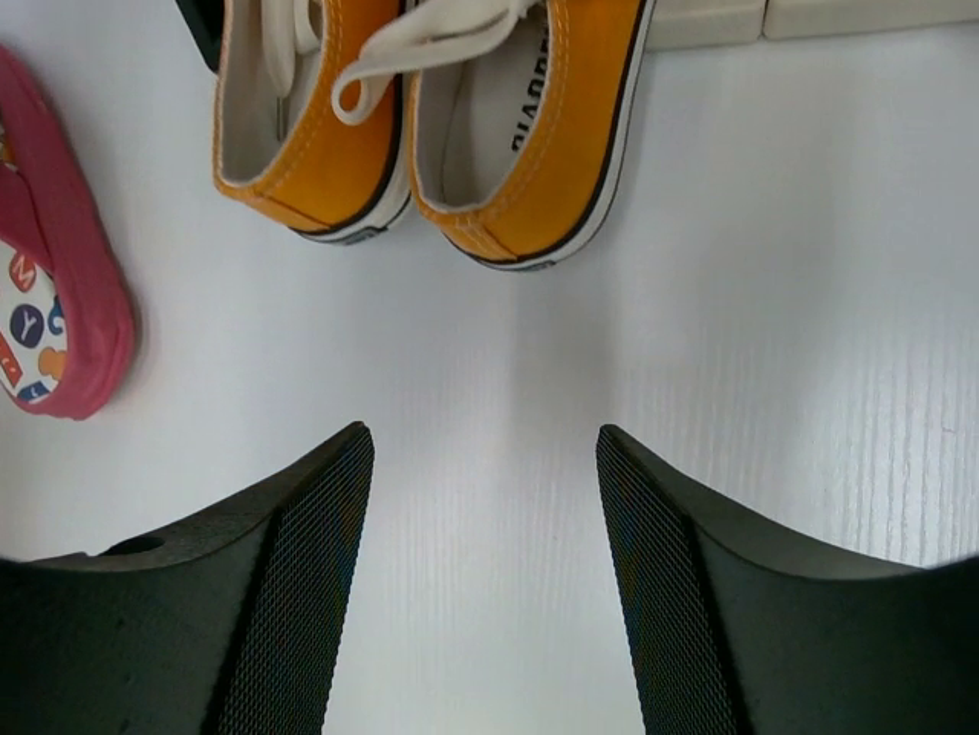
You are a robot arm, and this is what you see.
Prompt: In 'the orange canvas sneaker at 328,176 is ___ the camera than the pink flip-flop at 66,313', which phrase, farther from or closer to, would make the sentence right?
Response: Closer to.

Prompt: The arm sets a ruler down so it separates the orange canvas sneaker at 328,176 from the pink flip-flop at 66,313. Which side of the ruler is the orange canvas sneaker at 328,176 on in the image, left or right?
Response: Right.

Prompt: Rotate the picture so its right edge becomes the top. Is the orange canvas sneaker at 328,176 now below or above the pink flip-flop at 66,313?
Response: Above.

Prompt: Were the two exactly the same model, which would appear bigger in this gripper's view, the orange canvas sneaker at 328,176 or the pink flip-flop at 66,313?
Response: The orange canvas sneaker.

